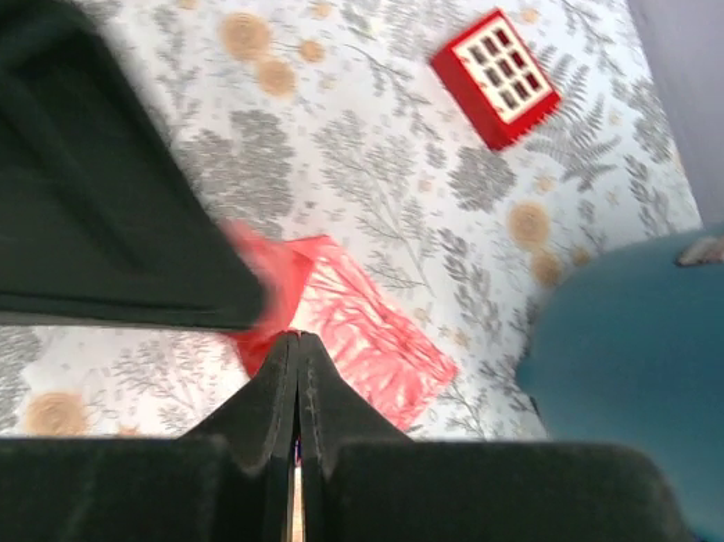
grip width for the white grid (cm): 7.5
